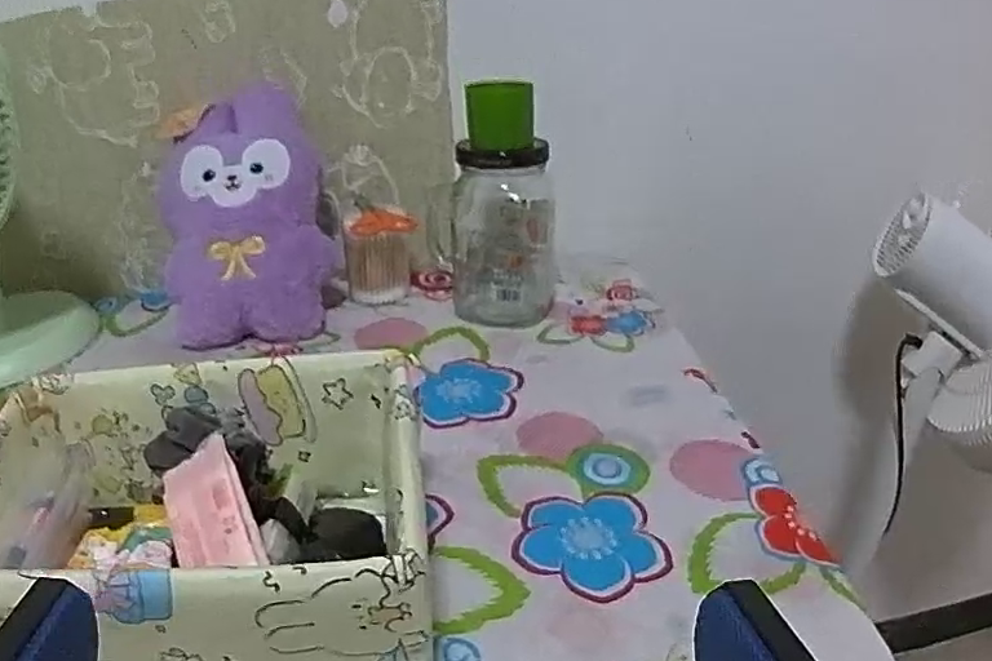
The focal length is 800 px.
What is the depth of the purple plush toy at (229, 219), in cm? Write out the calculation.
Physical span ~ 12.7 cm
Edges: (165, 224), (319, 212)
Span in pixels = sqrt((319 - 165)**2 + (224 - 212)**2) = 154 px
Depth = focal length * physical span / span in pixels = 800 * 12.7 / 154 = 66.0 cm
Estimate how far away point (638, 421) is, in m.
0.488
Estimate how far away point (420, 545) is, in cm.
25.5
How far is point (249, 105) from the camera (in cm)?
65.2
